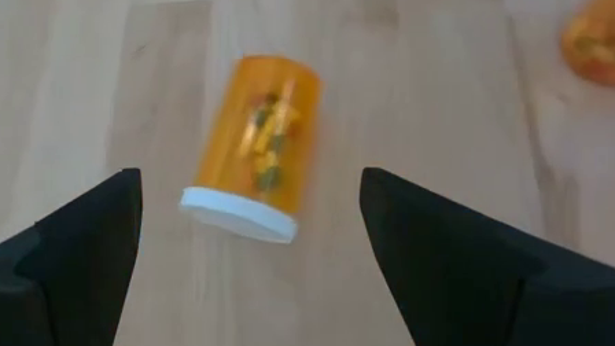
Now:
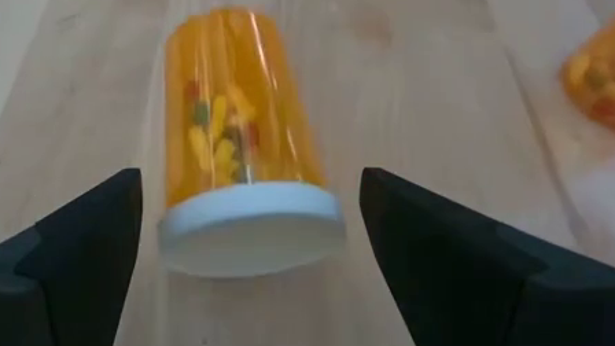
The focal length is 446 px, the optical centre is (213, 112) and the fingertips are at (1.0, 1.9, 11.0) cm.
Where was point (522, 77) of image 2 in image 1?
[520, 42]
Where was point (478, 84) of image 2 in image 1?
[474, 55]
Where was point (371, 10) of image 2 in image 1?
out of view
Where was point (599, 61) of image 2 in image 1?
[595, 21]
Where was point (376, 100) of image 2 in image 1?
[380, 83]
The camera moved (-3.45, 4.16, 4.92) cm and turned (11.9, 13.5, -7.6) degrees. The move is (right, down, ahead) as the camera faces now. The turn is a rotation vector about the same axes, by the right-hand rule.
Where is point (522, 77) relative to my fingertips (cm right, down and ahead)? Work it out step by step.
Same point in image 1: (520, 42)
Lens distortion: small
With the camera's turn undone = (520, 42) rotated by (-11.9, -13.5, 7.6) degrees = (384, 168)
Shift in x = 384 - 522 = -138 px
Pixels from centre = 384 - 213 = 171 px
Depth = (focal length × move right - pixels from centre × move ahead) / shift = (446 × (-3.45) - 171 × 4.92) / (-138) = (-1538.7 - 841.32) / (-138) = -2380.02 / (-138) = 17.2 cm
Right of the camera ≈ 12.1 cm
Down from the camera ≈ -1.4 cm
Offset = (right, down, depth) - fingertips = (12.1, -1.4, 17.2) - (1.0, 1.9, 11.0) = (11.1, -3.3, 6.2) cm
Would the fingertips close on that exact spot? no
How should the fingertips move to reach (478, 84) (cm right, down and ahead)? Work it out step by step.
Same point in image 1: (474, 55)
Lens distortion: small
With the camera's turn undone = (474, 55) rotated by (-11.9, -13.5, 7.6) degrees = (347, 174)
Shift in x = 347 - 478 = -131 px
Pixels from centre = 347 - 213 = 134 px
Depth = (focal length × move right - pixels from centre × move ahead) / shift = (446 × (-3.45) - 134 × 4.92) / (-131) = (-1538.7 - 659.28) / (-131) = -2197.98 / (-131) = 16.8 cm
Right of the camera = (x - centre x) × depth / focal length = (478 - 213) × 16.8 / 446 = 10.0 cm
Down from the camera = (y - centre y) × depth / focal length = (84 - 112) × 16.8 / 446 = -1.1 cm
Offset = (right, down, depth) - fingertips = (10.0, -1.1, 16.8) - (1.0, 1.9, 11.0) = (9.0, -3.0, 5.8) cm
Would the fingertips close on that exact spot? no
